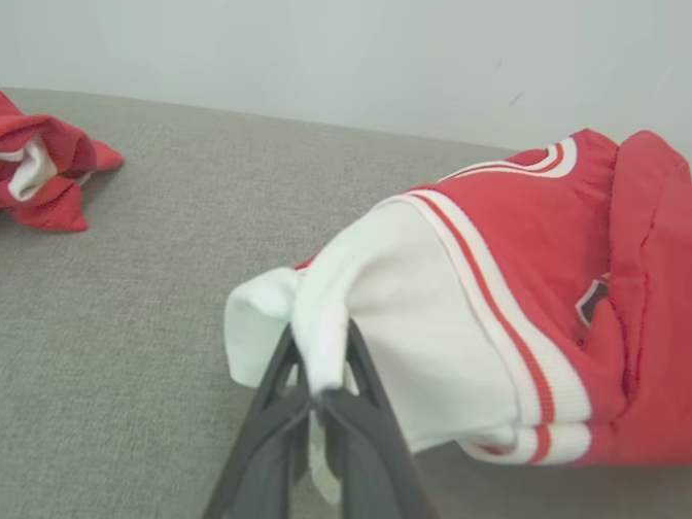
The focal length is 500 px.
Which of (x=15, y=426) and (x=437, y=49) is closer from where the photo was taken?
(x=15, y=426)

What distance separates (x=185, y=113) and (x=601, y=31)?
454mm

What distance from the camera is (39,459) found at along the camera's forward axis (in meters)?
0.16

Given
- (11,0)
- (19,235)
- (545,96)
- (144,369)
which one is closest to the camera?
(144,369)

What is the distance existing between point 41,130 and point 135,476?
0.15 m

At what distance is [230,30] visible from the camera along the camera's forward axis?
546mm

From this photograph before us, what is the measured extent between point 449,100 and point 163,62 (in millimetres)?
321

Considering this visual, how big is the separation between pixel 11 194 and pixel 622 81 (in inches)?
24.75

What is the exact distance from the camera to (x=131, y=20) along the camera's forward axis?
0.53m

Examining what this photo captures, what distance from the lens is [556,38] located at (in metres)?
0.58

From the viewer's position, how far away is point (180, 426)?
17.6cm

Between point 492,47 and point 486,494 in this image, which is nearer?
point 486,494

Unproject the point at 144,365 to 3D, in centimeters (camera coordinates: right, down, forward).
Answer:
(-8.1, 4.2, 19.3)

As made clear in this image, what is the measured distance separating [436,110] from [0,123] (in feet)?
1.60

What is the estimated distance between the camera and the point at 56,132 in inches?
8.91

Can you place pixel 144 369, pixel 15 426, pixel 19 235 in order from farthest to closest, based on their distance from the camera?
pixel 19 235
pixel 144 369
pixel 15 426

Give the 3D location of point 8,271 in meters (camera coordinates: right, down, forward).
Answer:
(-0.155, 0.005, 0.220)

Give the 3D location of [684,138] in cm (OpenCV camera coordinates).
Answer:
(41.3, -14.6, 65.0)

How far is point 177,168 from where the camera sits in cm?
31.8

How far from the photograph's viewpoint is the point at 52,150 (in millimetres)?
233

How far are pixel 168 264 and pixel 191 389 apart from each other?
3.00 inches

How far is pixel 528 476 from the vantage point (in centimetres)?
18.7

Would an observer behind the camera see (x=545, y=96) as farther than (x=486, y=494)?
Yes
